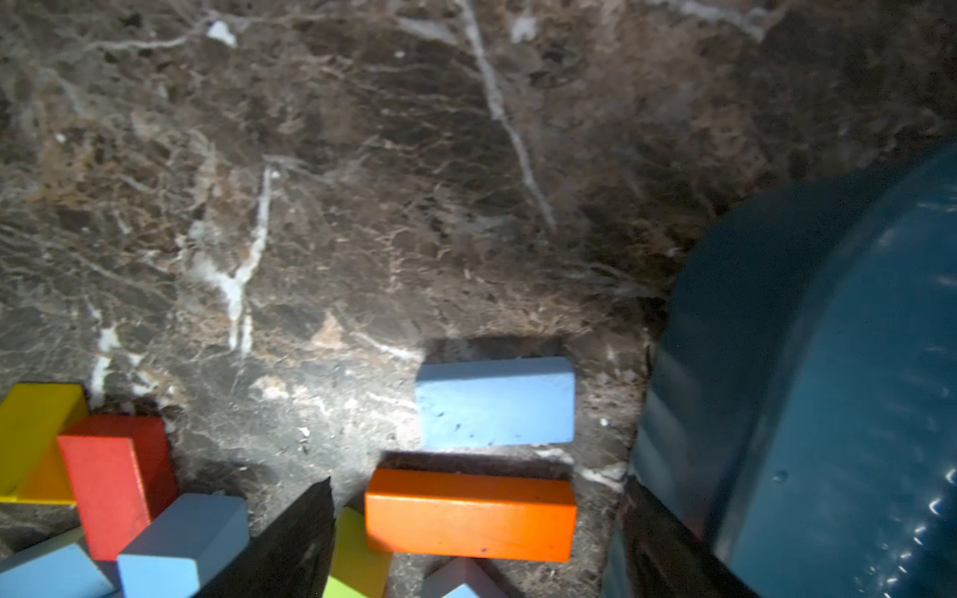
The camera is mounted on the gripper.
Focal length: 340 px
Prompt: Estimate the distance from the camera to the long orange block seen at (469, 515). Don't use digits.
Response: Fourteen centimetres

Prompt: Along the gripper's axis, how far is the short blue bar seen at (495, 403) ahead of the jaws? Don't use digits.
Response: Four centimetres

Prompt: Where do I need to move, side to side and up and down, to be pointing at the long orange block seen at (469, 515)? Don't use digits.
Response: Zero centimetres left / five centimetres down

